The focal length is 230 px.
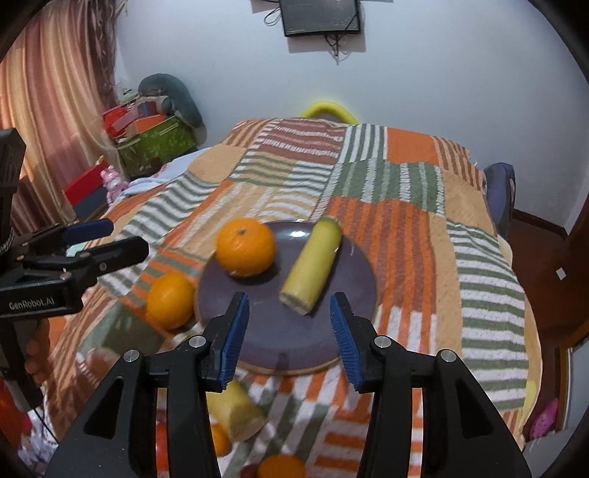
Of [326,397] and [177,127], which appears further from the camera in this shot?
[177,127]

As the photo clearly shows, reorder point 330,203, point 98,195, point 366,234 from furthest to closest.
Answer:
1. point 98,195
2. point 330,203
3. point 366,234

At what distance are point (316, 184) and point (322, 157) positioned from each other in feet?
0.34

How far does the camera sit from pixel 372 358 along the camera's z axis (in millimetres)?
70

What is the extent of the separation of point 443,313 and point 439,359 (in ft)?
0.59

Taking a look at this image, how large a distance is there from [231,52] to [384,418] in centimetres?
157.2

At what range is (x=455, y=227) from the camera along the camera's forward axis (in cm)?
29.2

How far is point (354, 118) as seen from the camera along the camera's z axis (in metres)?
1.10

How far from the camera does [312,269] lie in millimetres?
225

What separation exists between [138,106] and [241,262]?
1617 mm

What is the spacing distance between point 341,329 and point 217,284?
0.19 metres

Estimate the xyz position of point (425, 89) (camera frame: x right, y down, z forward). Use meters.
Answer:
(0.706, -0.797, 0.814)

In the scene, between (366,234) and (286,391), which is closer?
(286,391)

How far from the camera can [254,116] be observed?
1.28 metres

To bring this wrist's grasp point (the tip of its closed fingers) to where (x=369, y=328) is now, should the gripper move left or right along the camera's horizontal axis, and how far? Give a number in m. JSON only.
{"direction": "right", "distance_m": 0.032}

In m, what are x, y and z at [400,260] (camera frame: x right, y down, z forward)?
(0.138, 0.020, 0.257)

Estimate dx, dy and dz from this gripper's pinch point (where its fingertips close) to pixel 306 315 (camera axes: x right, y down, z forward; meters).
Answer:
(0.017, 0.036, 0.092)

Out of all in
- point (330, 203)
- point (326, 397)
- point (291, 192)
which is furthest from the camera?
point (291, 192)

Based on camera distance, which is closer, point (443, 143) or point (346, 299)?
point (346, 299)

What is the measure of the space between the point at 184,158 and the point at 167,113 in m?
0.73

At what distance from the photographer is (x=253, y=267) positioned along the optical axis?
0.769ft

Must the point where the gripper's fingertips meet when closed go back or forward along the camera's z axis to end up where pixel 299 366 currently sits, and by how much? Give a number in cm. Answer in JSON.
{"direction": "forward", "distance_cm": 4.7}

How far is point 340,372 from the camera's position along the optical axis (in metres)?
0.18

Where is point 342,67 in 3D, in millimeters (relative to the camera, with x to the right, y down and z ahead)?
(287, -925, 906)

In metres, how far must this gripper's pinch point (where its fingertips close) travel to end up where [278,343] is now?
0.10

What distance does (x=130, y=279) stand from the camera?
274 millimetres

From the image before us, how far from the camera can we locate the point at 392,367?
61mm
